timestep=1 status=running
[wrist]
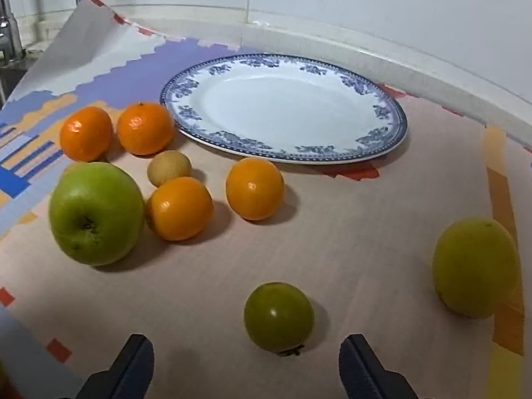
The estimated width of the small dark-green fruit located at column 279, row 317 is 2.9 centimeters.
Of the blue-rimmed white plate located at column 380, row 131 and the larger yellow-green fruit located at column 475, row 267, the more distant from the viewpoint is the blue-rimmed white plate.
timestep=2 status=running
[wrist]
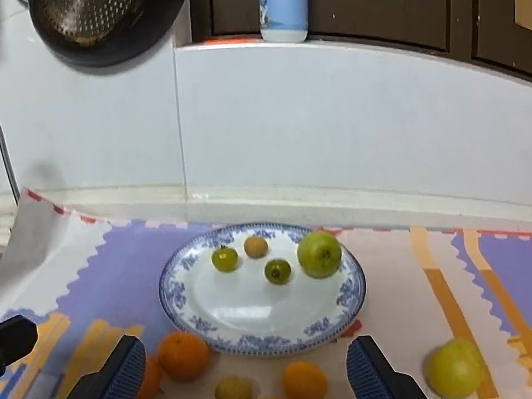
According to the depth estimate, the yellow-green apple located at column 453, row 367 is 21.5 centimeters from the camera.
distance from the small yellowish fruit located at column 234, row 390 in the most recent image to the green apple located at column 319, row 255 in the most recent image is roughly 17.5 centimeters
